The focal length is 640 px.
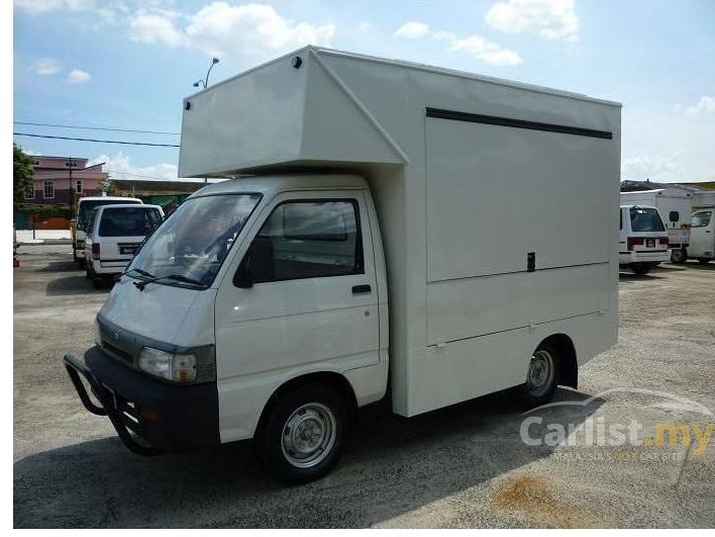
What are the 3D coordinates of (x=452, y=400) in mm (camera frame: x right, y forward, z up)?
(796, 5322, -1103)

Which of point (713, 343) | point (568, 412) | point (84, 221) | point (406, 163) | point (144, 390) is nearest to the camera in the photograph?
point (144, 390)

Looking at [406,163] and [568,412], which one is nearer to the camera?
[406,163]

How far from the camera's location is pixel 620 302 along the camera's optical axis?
1336 cm

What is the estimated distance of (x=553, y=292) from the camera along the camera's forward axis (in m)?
6.11

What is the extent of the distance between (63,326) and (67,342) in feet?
4.56

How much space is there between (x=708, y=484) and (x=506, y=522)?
168cm

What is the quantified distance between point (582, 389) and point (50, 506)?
5246 mm

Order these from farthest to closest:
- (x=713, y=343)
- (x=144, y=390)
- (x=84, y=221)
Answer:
(x=84, y=221) → (x=713, y=343) → (x=144, y=390)

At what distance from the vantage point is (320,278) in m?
4.56

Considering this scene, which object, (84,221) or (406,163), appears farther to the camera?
(84,221)

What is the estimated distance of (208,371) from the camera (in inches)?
158

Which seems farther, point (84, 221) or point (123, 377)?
point (84, 221)

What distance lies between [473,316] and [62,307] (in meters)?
9.88

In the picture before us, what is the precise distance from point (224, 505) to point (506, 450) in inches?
91.1

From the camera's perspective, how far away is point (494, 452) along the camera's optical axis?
17.1 ft

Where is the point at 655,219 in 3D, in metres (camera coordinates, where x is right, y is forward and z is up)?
(8.85, 18.79, 1.44)

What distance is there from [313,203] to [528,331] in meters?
2.50

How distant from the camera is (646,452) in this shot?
205 inches

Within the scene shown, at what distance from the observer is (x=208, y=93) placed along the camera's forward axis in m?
5.42

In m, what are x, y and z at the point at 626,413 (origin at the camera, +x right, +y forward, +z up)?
(2.63, 6.21, -1.41)

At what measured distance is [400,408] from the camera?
5.01 m

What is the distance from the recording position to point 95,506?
171 inches
